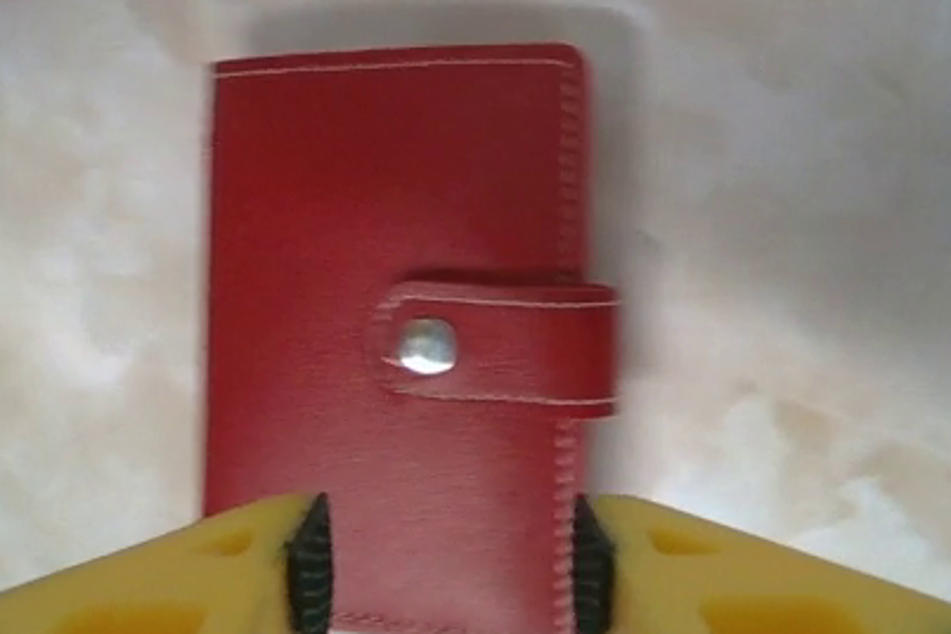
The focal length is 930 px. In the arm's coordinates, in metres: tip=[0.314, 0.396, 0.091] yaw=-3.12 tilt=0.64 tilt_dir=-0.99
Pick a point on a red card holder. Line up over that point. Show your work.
Red card holder: at (412, 337)
Where the gripper would land: (595, 429)
Offset right in the picture ≈ -0.030 m
Offset up in the picture ≈ 0.015 m
Picture right, in the arm's axes = (cos(yaw), sin(yaw)) = (cos(-3.12), sin(-3.12)) = (-1.000, -0.022)
Picture up, in the arm's axes = (-sin(yaw), cos(yaw)) = (0.022, -1.000)
Move = offset right × picture right + offset up × picture up = -0.030 × (-1.000, -0.022) + 0.015 × (0.022, -1.000) = (0.030, -0.014) m
New position = tip + move = (0.314, 0.396) + (0.030, -0.014) = (0.344, 0.382) m
Length of the move = √(0.030² + (-0.014)²) = 0.033 m
Lined up before moving (within 0.02 m)? 0.033 ≥ 0.02, so no
